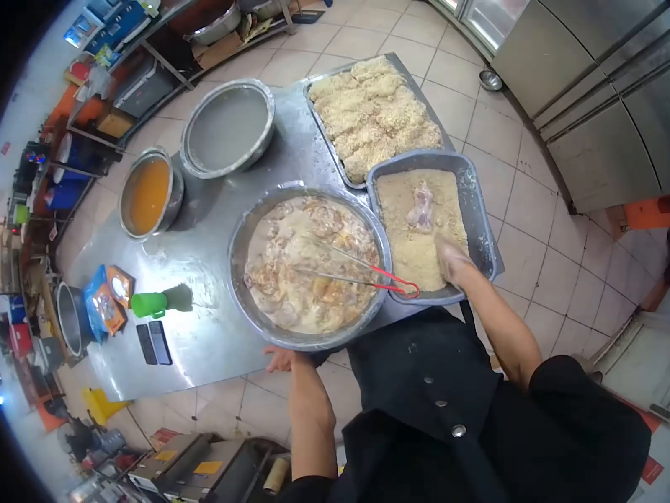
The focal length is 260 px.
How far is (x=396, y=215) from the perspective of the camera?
0.604 meters

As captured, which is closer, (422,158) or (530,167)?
(422,158)

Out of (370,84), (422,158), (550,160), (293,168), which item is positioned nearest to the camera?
(422,158)

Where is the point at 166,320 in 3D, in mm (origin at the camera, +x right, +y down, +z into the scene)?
(-635, 241, 779)

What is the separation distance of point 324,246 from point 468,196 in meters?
0.374

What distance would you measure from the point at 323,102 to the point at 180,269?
2.290 feet

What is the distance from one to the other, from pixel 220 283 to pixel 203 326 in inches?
6.64

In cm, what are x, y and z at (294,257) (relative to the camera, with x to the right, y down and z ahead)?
(-9.9, 1.4, 62.3)

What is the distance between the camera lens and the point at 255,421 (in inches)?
65.50

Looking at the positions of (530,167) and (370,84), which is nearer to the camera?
(370,84)

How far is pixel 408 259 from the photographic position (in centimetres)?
58.6

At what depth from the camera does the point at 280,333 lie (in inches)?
23.07

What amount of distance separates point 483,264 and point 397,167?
312 mm

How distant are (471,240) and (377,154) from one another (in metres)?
0.319

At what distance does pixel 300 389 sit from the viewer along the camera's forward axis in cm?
44.1

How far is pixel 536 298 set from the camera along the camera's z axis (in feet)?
4.491

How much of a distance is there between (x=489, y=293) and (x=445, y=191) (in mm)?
300

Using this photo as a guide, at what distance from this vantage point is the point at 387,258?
0.538m

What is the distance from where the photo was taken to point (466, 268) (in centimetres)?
48.8

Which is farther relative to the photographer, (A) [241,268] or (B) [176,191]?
(B) [176,191]

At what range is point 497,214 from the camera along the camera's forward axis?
1423mm

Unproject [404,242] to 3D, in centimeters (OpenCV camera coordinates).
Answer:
(16.6, -2.3, 60.1)

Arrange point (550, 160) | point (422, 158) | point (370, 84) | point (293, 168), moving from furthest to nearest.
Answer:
point (550, 160) > point (293, 168) > point (370, 84) > point (422, 158)
